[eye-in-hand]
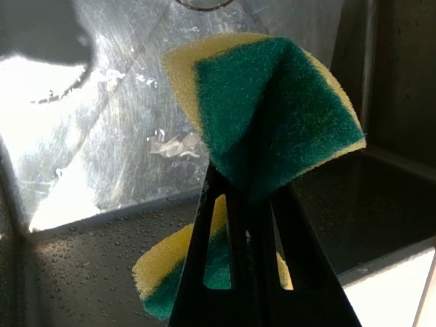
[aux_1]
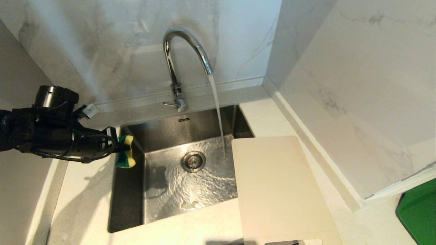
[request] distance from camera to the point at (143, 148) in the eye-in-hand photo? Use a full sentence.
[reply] As far as I can tell, the point at (143, 148) in the eye-in-hand photo is 45.2 cm from the camera.
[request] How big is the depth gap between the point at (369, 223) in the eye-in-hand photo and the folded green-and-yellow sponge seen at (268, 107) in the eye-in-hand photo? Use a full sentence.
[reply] The distance from the camera to the point at (369, 223) in the eye-in-hand photo exceeds that to the folded green-and-yellow sponge seen at (268, 107) in the eye-in-hand photo by 32.9 cm.
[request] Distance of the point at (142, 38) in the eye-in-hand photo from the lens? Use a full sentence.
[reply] The distance between the camera and the point at (142, 38) in the eye-in-hand photo comes out to 42.4 cm.
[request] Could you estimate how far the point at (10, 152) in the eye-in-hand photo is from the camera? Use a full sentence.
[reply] The point at (10, 152) in the eye-in-hand photo has a depth from the camera of 38.6 cm.
